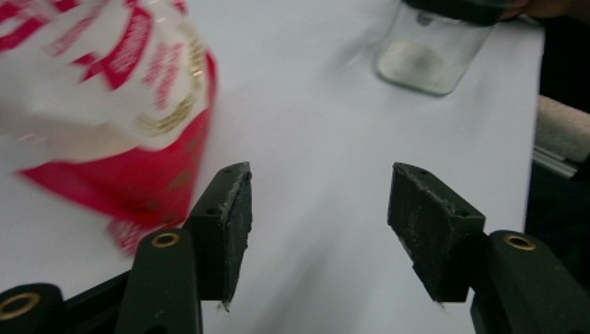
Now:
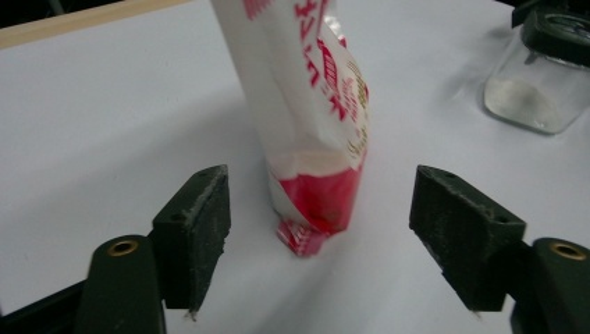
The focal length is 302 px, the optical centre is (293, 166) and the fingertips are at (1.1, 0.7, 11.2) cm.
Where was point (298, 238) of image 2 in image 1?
[125, 236]
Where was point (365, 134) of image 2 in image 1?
[189, 105]
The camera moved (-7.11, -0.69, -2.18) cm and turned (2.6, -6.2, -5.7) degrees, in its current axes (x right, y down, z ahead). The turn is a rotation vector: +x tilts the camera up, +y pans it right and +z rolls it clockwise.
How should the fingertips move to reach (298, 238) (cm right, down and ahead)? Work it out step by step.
Match in image 1: (125, 236)
Lens distortion: small
Without the rotation = (125, 236) rotated by (-2.6, 6.2, 5.7) degrees = (158, 232)
Parallax in x = 158 − 298 = -140 px
Pixels from centre = 158 − 293 = -135 px
Depth = (focal length × move right − pixels from centre × move ahead) ÷ parallax = (302 × (-7.11) − (-135) × (-2.18)) ÷ (-140) = (-2147.22 − 294.3) ÷ (-140) = -2441.52 ÷ (-140) = 17.4 cm
Right of the camera = (x − centre x) × depth ÷ focal length = (298 − 293) × 17.4 ÷ 302 = 0.3 cm
Down from the camera = (y − centre y) × depth ÷ focal length = (238 − 166) × 17.4 ÷ 302 = 4.1 cm
From the fingertips = (right, down, depth) − fingertips = (0.3, 4.1, 17.4) − (1.1, 0.7, 11.2) = (-0.8, 3.4, 6.2) cm
Between the fingers? no
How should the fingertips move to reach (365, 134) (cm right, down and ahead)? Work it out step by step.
Match in image 1: (189, 105)
Lens distortion: small
Without the rotation = (189, 105) rotated by (-2.6, 6.2, 5.7) degrees = (231, 113)
Parallax in x = 231 − 365 = -134 px
Pixels from centre = 231 − 293 = -62 px
Depth = (focal length × move right − pixels from centre × move ahead) ÷ parallax = (302 × (-7.11) − (-62) × (-2.18)) ÷ (-134) = (-2147.22 − 135.16) ÷ (-134) = -2282.38 ÷ (-134) = 17.0 cm
Right of the camera = (x − centre x) × depth ÷ focal length = (365 − 293) × 17.0 ÷ 302 = 4.1 cm
Down from the camera = (y − centre y) × depth ÷ focal length = (134 − 166) × 17.0 ÷ 302 = -1.8 cm
From the fingertips = (right, down, depth) − fingertips = (4.1, -1.8, 17.0) − (1.1, 0.7, 11.2) = (3.0, -2.5, 5.8) cm
Between the fingers? no
